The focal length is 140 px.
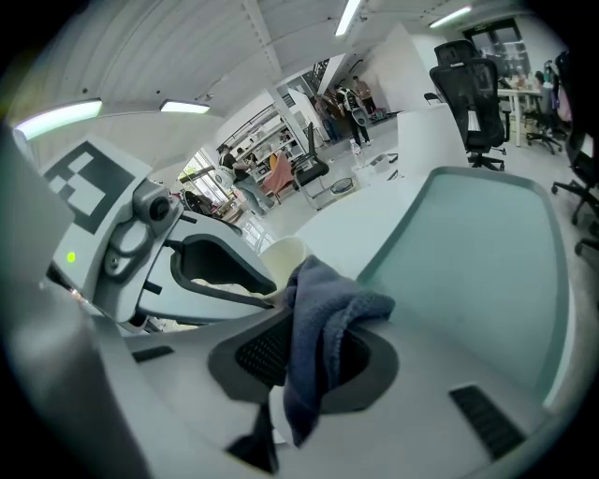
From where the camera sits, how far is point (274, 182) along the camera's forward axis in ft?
9.249

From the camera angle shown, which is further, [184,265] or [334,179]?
[334,179]

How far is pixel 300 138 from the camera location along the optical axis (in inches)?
121.27

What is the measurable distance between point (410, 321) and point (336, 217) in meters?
0.243

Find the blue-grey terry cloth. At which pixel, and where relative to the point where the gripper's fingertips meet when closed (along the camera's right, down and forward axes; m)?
[328, 305], offset (0.022, -0.012, -0.026)

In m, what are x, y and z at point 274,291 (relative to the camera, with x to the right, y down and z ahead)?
(-0.027, 0.049, 0.124)

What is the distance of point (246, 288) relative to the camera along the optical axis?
13.0 centimetres

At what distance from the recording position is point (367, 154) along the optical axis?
2428 mm

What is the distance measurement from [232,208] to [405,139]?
15.790 ft

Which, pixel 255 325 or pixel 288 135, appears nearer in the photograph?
pixel 255 325

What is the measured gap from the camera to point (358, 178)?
1.060 meters

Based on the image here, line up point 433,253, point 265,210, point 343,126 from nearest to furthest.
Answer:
point 433,253 → point 265,210 → point 343,126

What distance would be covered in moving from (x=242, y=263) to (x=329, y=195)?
1.954m

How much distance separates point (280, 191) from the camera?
3.170 m

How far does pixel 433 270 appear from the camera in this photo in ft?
0.421

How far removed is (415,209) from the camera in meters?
0.196

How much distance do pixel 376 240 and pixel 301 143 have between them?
375.2 cm

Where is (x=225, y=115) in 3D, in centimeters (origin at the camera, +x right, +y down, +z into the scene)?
(-204.3, -318.0, 267.9)
